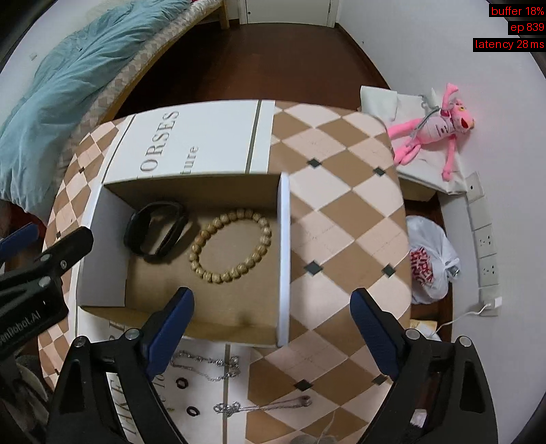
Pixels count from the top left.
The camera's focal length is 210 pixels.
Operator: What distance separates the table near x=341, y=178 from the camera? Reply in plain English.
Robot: It's about 22.8 cm away.
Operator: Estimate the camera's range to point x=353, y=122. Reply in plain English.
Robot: I'd estimate 25.5 cm.
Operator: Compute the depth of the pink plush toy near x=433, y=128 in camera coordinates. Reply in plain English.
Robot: The depth is 46.3 cm.
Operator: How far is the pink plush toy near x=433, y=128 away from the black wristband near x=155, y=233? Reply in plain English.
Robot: My estimate is 77.3 cm.
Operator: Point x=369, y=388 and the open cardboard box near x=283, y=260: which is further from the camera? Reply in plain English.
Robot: I think point x=369, y=388.
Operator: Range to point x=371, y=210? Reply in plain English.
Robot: The camera is 21.6 cm from point x=371, y=210.
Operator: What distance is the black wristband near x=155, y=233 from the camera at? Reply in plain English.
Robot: The black wristband near x=155, y=233 sits about 20.7 cm away.
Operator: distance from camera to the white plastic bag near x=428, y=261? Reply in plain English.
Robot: I'd say 44.5 cm.
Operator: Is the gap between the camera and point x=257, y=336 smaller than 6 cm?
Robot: No.
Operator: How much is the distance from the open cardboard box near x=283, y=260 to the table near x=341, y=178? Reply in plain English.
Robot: About 14.6 cm apart.
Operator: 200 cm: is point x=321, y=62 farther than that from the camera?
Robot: No.
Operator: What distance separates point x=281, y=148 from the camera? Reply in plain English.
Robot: The camera is 24.0 cm from point x=281, y=148.
